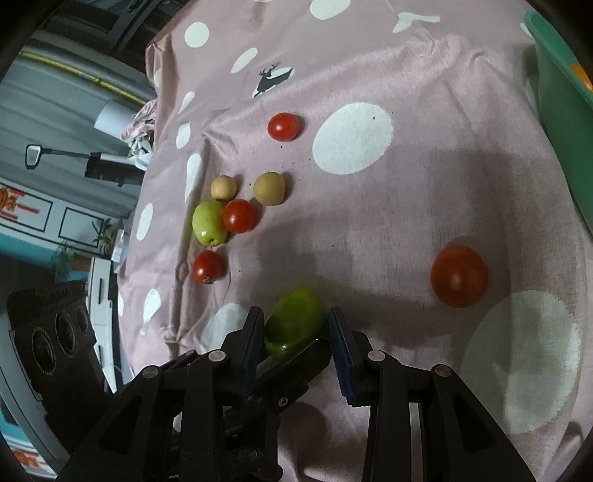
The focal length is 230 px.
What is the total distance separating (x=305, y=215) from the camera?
16.0cm

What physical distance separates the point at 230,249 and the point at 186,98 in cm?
49.4

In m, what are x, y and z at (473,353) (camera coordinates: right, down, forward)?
(0.087, 0.048, 0.079)

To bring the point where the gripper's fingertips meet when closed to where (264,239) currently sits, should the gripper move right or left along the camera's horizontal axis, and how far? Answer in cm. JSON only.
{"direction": "left", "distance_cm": 2.5}

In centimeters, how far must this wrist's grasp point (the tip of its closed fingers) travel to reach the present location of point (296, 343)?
2.3

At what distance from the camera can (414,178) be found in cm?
11.9

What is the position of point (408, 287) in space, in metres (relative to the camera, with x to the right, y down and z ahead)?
(0.059, 0.017, 0.109)

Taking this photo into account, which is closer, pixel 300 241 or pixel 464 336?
pixel 464 336

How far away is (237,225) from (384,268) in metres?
0.115

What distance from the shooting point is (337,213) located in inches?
5.73

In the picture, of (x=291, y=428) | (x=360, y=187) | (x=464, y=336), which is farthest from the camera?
(x=360, y=187)

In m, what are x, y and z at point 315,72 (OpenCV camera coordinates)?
(0.017, -0.156, 0.150)

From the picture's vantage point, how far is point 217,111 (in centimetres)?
26.4

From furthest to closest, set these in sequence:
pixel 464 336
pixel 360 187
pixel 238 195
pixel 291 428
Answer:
pixel 238 195, pixel 360 187, pixel 291 428, pixel 464 336

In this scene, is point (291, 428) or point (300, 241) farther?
point (300, 241)

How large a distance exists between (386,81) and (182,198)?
0.263 metres

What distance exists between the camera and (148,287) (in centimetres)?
28.8

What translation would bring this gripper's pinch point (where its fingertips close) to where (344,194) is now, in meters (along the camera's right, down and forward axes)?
(0.031, -0.077, 0.017)

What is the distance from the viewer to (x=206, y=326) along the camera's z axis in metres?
0.188

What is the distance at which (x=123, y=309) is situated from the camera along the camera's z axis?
1.145 feet

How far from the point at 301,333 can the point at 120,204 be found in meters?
2.287

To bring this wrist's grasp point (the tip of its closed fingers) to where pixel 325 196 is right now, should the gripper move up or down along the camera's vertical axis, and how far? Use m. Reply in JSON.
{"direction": "up", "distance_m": 0.077}

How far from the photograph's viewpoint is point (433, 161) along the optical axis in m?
0.112

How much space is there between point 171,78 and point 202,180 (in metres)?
0.445

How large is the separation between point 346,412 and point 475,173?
0.502 ft

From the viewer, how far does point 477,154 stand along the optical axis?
90mm

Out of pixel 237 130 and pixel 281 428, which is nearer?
pixel 281 428
